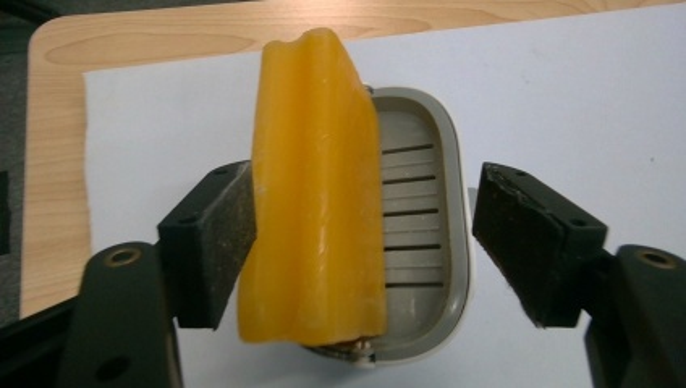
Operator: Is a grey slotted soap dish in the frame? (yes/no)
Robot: Yes.
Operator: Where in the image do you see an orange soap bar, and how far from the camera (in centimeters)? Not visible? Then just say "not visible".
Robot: (313, 194), 10.6 cm
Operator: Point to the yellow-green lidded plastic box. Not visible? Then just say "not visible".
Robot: not visible
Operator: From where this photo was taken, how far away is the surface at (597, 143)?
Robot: Measured from the camera, the surface at (597, 143) is 24.5 cm away.
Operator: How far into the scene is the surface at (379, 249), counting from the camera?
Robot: The distance between the lens and the surface at (379, 249) is 15.1 cm.
